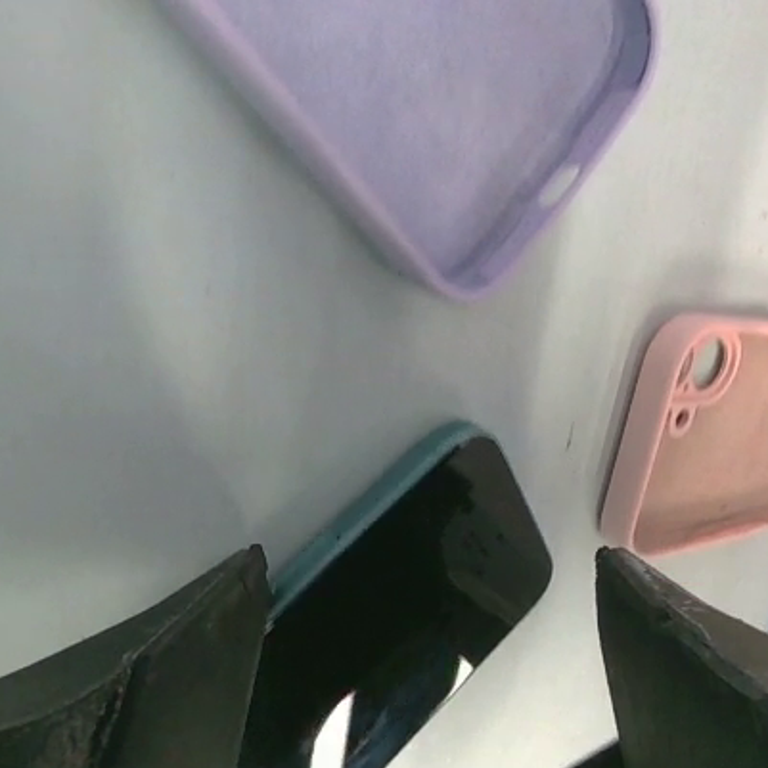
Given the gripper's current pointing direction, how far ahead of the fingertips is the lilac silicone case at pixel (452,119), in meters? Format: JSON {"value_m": 0.057}
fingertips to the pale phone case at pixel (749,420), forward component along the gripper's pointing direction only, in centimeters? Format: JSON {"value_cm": 9.2}
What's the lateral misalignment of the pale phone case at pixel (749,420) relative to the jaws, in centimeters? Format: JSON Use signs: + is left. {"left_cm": -11.0}
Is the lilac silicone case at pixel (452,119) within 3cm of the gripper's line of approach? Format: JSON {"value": false}
